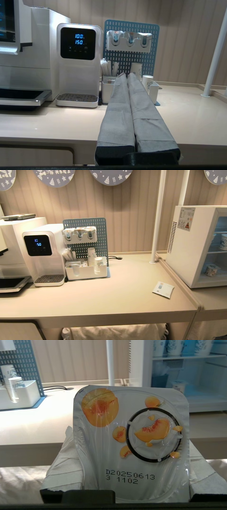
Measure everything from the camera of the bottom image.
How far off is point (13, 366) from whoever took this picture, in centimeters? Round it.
74cm
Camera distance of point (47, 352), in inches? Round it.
39in
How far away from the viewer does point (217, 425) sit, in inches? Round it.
21in
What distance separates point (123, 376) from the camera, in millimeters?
1068mm
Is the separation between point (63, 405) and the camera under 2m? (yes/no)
Yes
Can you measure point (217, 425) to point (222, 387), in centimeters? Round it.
19cm
